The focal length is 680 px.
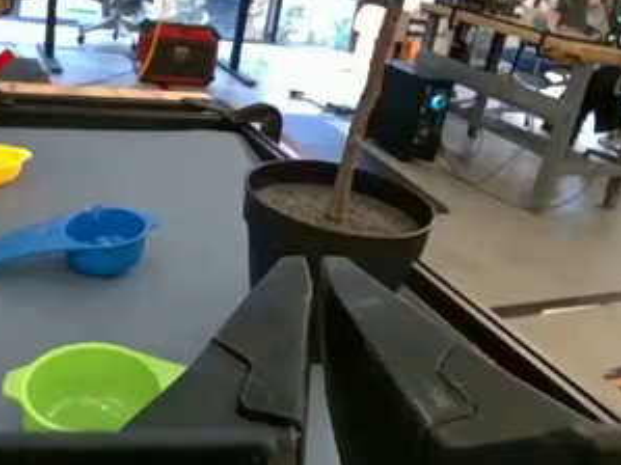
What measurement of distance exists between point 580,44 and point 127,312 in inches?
128.31

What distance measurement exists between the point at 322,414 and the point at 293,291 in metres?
0.29

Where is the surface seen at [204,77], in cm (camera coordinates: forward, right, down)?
(438.5, -70.1, -102.1)

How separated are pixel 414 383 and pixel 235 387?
0.02m

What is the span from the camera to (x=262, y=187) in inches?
17.54

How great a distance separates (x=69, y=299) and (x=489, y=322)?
29.5 centimetres

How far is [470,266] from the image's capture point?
2.73 meters

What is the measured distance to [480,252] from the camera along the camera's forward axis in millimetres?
2889

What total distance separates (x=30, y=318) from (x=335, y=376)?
33.9 centimetres

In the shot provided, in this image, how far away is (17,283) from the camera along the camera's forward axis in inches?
16.49

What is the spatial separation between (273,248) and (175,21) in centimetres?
408.2

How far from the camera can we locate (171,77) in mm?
4200

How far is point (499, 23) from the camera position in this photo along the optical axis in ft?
11.45

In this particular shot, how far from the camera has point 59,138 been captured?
0.67m

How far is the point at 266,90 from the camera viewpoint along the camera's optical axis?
14.719ft

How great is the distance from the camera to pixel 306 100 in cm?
446.5

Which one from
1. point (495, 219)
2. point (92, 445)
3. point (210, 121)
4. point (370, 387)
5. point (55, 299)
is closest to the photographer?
point (92, 445)

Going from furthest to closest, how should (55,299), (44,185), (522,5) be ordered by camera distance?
(522,5)
(44,185)
(55,299)

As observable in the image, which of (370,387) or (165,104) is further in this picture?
(165,104)

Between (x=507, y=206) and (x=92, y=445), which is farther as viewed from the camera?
(x=507, y=206)

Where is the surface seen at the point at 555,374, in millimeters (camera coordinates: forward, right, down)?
(464, 160, 92)

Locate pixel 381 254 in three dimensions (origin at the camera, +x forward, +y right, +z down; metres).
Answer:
(0.386, 0.039, 0.012)

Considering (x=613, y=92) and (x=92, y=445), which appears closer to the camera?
(x=92, y=445)
